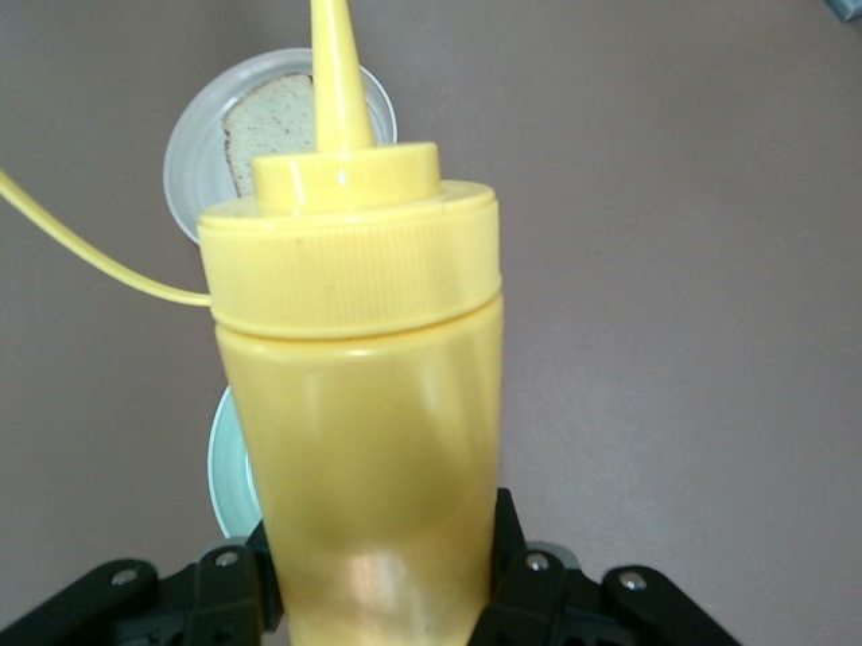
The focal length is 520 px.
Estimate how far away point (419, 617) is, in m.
0.11
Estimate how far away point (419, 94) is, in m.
0.45
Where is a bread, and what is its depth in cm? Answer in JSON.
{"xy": [271, 121], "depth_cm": 43.9}
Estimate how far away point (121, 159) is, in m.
0.47
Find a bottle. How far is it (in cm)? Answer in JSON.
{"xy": [354, 272], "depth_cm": 7.9}
